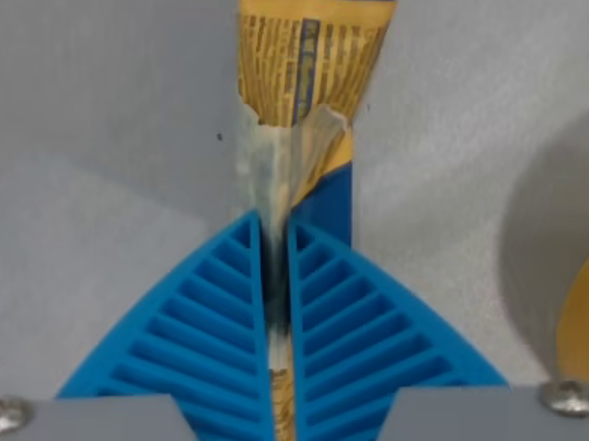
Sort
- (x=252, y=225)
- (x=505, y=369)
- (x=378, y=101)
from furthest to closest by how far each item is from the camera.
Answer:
(x=505, y=369) → (x=378, y=101) → (x=252, y=225)

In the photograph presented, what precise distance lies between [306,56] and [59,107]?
0.251ft

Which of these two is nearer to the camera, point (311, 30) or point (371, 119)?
point (311, 30)

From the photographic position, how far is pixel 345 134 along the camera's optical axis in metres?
0.17

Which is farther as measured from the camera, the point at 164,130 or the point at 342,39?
the point at 164,130

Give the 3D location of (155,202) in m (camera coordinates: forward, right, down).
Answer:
(0.223, -0.034, -0.004)

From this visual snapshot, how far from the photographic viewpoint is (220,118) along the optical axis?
21.6cm

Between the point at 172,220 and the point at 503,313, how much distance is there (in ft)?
0.29

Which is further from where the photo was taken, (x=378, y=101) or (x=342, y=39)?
(x=378, y=101)

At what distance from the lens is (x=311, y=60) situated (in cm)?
16.4

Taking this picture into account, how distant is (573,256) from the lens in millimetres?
232

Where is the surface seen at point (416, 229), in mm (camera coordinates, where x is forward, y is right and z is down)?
(228, 30, 2)

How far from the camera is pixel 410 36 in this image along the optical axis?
21.0cm

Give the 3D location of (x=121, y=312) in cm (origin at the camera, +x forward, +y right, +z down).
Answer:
(23.5, -4.5, 2.4)

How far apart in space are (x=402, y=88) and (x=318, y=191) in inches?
1.99

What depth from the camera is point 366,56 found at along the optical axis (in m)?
0.17

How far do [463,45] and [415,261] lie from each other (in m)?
0.06

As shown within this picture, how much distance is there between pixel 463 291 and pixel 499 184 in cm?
3.0

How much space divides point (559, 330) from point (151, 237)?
107 millimetres

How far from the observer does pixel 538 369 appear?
0.24 metres

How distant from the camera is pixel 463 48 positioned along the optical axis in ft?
0.69

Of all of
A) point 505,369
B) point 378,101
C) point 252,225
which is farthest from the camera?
point 505,369

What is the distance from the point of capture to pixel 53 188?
0.22 m
